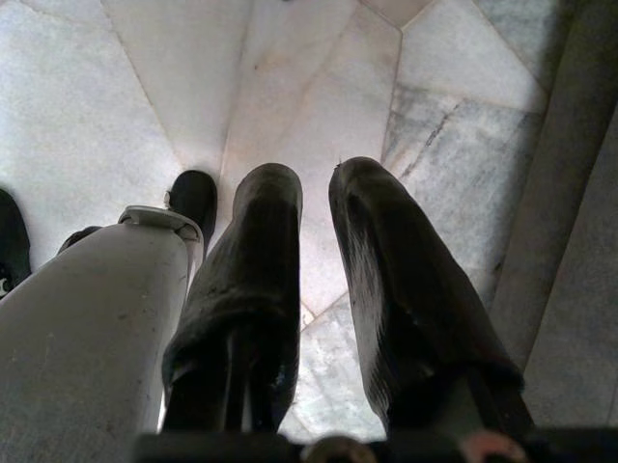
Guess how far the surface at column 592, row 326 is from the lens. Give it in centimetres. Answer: 47.2
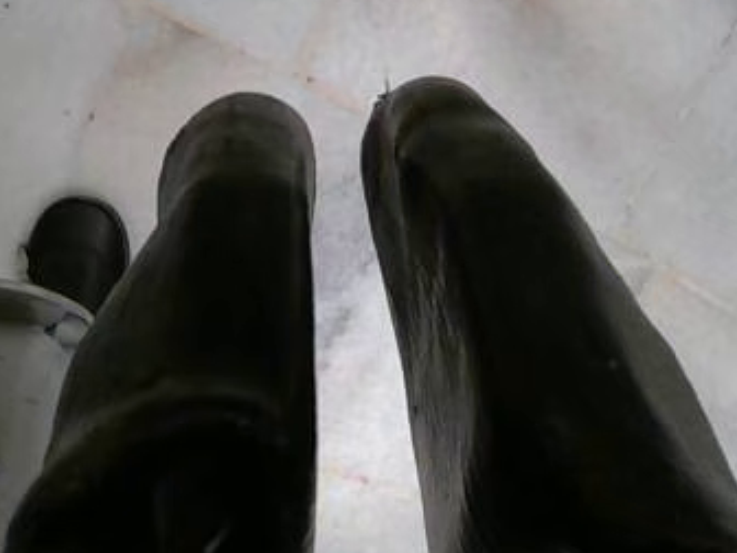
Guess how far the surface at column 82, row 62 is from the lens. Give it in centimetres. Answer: 61.4
